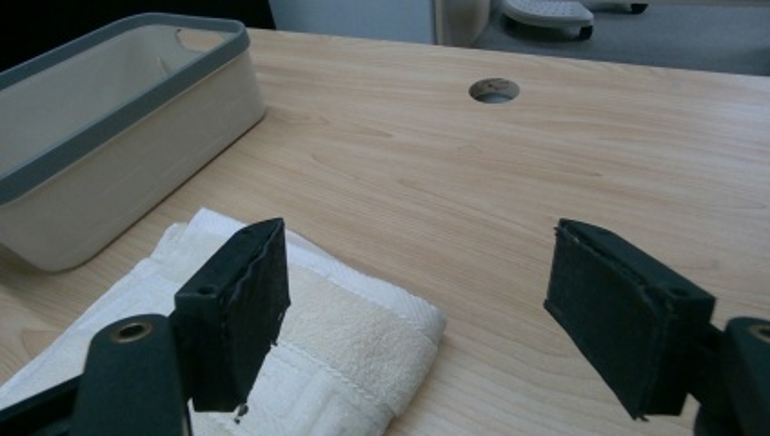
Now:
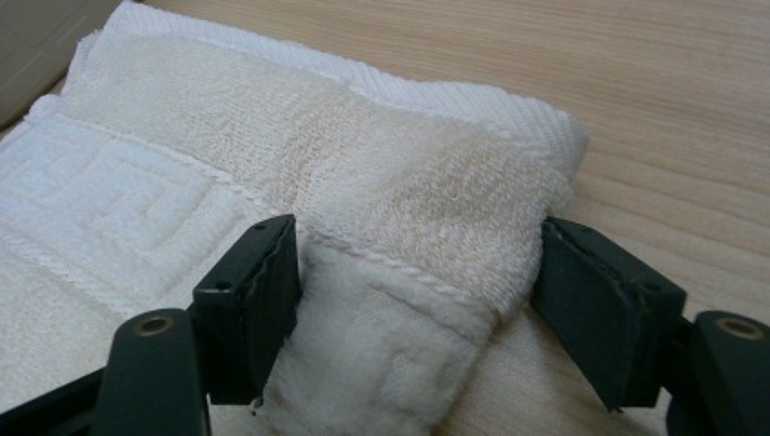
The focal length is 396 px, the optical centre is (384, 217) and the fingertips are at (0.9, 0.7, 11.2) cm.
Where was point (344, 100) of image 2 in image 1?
[326, 285]
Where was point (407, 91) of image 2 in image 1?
[360, 282]
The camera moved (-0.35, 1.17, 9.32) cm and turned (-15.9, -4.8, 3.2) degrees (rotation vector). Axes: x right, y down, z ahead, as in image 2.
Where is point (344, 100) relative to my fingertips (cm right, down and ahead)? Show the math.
Same point in image 1: (326, 285)
Lens distortion: small
Corrected for the turn = (326, 285) rotated by (15.9, 4.8, -3.2) degrees = (361, 176)
Parallax in y = 176 - 100 = 76 px
Pixels from centre = 176 - 217 = -41 px
Depth = (focal length * move down - pixels from centre * move ahead) / parallax = (396 * 1.17 - (-41) * 9.32) / 76 = (463.32 - (-382.12)) / 76 = 845.44 / 76 = 11.1 cm
Right of the camera = (x - centre x) * depth / focal length = (344 - 384) * 11.1 / 396 = -1.1 cm
Down from the camera = (y - centre y) * depth / focal length = (100 - 217) * 11.1 / 396 = -3.3 cm
From the fingertips = (right, down, depth) - fingertips = (-1.1, -3.3, 11.1) - (0.9, 0.7, 11.2) = (-2.0, -4.0, -0.1) cm
Would the fingertips close on that exact spot? no
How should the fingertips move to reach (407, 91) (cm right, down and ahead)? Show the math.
Same point in image 1: (360, 282)
Lens distortion: small
Corrected for the turn = (360, 282) rotated by (15.9, 4.8, -3.2) degrees = (394, 172)
Parallax in y = 172 - 91 = 81 px
Pixels from centre = 172 - 217 = -45 px
Depth = (focal length * move down - pixels from centre * move ahead) / parallax = (396 * 1.17 - (-45) * 9.32) / 81 = (463.32 - (-419.4)) / 81 = 882.72 / 81 = 10.9 cm
Right of the camera = (x - centre x) * depth / focal length = (407 - 384) * 10.9 / 396 = 0.6 cm
Down from the camera = (y - centre y) * depth / focal length = (91 - 217) * 10.9 / 396 = -3.5 cm
From the fingertips = (right, down, depth) - fingertips = (0.6, -3.5, 10.9) - (0.9, 0.7, 11.2) = (-0.3, -4.2, -0.3) cm
Would the fingertips close on that exact spot? no
